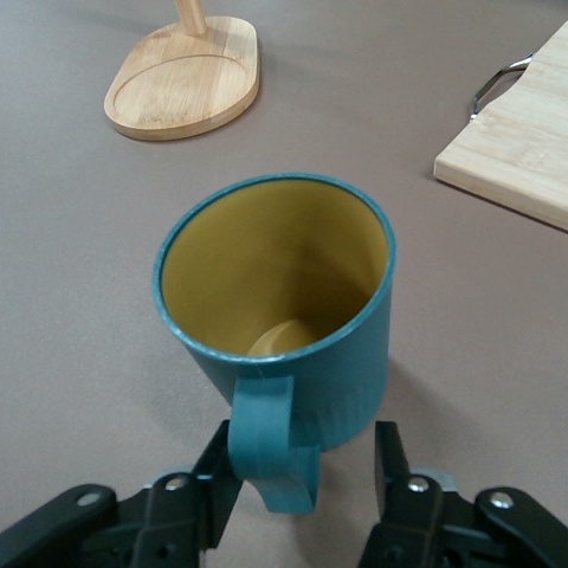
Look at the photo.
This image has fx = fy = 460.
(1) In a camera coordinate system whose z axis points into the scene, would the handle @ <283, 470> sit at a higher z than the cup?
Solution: no
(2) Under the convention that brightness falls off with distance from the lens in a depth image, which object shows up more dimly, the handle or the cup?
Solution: the cup
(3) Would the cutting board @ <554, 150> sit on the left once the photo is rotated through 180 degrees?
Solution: yes
